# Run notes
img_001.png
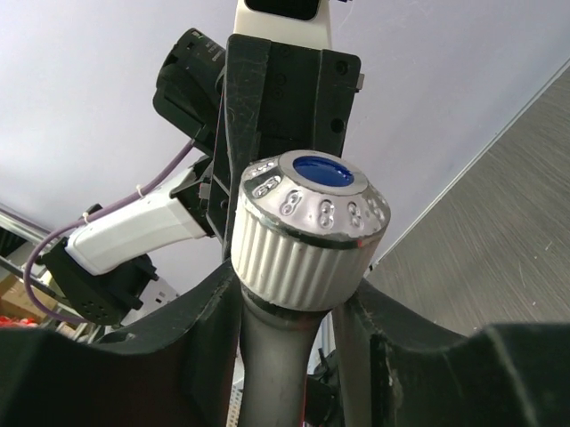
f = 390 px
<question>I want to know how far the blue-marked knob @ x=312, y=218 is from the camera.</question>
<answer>88 mm</answer>
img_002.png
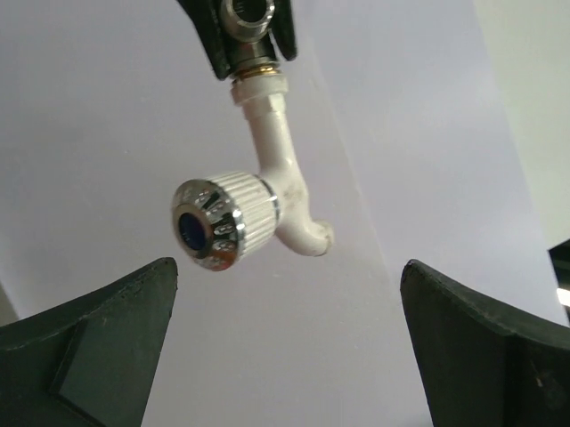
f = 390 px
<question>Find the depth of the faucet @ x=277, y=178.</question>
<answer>183 mm</answer>
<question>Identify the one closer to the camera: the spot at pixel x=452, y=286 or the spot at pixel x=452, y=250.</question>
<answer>the spot at pixel x=452, y=286</answer>
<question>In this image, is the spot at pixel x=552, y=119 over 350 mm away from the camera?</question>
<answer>yes</answer>
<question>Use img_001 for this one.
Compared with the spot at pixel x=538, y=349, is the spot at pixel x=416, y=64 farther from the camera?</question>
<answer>yes</answer>
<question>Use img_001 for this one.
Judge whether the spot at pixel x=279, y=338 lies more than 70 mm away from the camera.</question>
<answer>yes</answer>
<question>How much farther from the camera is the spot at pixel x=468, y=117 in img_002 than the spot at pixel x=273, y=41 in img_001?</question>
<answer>523 mm</answer>
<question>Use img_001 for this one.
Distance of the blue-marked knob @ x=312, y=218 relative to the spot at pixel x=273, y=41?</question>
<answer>161 mm</answer>
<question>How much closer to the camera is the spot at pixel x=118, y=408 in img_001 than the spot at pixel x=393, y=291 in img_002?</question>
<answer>664 mm</answer>
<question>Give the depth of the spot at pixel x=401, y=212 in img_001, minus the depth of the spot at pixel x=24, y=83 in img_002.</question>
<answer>203 mm</answer>
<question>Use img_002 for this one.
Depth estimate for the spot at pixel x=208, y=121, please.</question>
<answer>642 mm</answer>
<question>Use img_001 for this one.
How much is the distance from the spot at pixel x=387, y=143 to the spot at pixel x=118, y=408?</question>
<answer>716 mm</answer>
